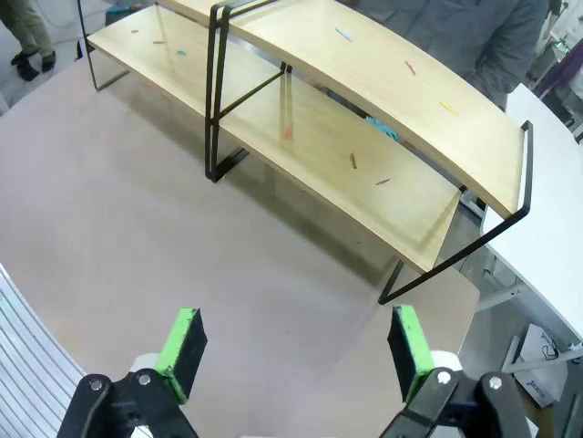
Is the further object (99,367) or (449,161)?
(99,367)

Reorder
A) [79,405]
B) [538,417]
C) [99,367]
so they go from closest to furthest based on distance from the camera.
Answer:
[79,405] → [99,367] → [538,417]

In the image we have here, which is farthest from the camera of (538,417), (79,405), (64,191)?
(538,417)

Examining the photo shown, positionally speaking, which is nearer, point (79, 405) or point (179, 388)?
point (79, 405)

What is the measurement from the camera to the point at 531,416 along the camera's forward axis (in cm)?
116.6

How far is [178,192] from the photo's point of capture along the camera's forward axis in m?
0.601

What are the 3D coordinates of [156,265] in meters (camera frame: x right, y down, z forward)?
(-0.231, 0.068, 0.531)

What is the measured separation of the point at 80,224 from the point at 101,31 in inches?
16.81

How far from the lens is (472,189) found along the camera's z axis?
30.7cm

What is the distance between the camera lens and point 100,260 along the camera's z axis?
0.512 meters

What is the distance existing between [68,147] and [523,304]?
211.2 centimetres

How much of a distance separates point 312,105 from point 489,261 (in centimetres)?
151.1

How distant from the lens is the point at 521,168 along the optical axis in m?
0.336

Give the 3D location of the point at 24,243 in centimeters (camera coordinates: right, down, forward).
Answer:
(-51.1, 3.2, 48.4)

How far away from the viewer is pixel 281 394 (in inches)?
18.94

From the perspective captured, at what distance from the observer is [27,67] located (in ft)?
5.113

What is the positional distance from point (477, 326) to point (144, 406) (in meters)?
1.705

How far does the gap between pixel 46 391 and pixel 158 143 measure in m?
0.582

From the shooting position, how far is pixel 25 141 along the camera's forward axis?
0.574 meters

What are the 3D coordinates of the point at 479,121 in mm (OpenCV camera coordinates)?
(235, -130, 352)

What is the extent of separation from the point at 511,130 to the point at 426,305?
368 millimetres

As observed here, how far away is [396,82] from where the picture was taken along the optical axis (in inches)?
13.48

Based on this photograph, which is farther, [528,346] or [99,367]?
[528,346]
